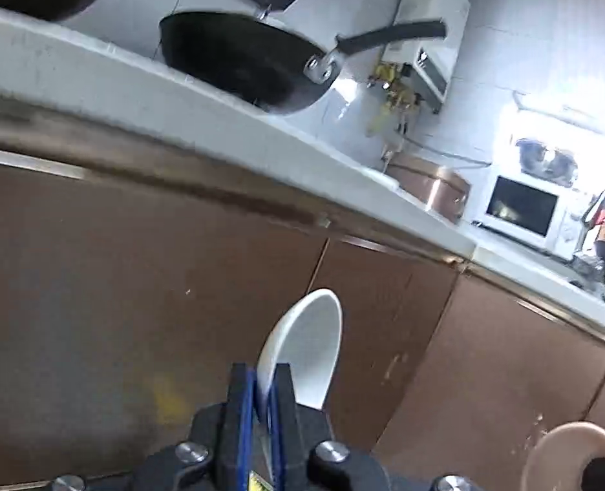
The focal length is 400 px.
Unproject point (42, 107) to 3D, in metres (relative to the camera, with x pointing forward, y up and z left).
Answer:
(0.184, 0.084, 0.148)

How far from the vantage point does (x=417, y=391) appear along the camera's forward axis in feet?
3.069

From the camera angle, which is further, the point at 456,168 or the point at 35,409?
the point at 456,168

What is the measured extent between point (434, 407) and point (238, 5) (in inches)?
43.50

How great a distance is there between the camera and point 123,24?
2.199 feet

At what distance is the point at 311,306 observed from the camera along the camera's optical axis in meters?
0.134

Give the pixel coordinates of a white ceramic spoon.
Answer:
(307, 345)

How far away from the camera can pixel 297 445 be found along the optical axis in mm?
81

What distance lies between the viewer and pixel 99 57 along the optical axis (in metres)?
0.195

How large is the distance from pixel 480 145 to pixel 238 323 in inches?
54.97

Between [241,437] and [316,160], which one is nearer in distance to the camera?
[241,437]

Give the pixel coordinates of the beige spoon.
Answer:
(559, 480)

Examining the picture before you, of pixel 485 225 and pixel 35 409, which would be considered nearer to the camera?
pixel 35 409

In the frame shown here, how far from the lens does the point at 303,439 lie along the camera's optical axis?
0.278ft

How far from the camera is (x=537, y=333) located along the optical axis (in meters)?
0.778

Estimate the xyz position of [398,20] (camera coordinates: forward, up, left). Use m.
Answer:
(1.242, 0.813, -0.363)

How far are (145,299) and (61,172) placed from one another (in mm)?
124

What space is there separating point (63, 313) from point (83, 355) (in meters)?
0.044

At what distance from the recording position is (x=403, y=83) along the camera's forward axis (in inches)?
51.87
